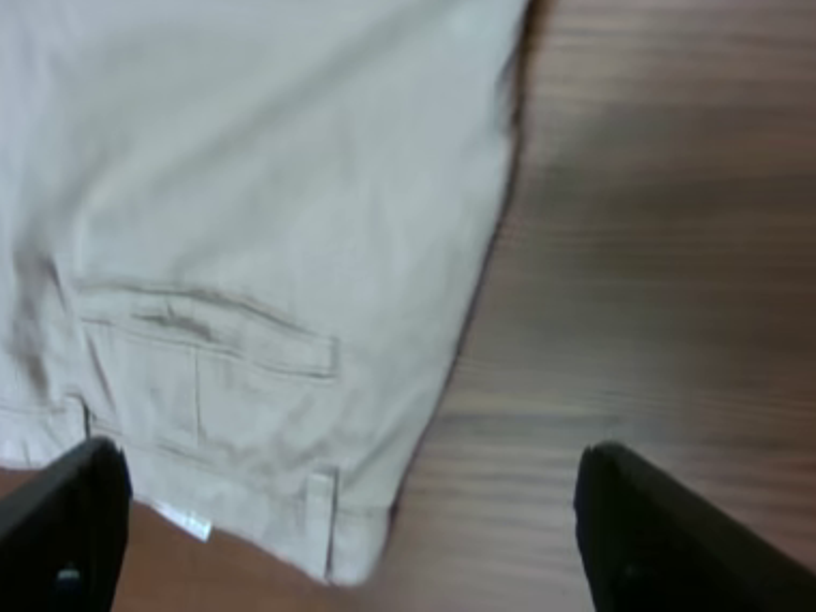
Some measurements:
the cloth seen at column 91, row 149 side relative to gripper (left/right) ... left
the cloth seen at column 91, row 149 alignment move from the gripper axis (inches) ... 4.5 to the left, 1.0 down
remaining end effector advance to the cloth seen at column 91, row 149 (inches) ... 8.6
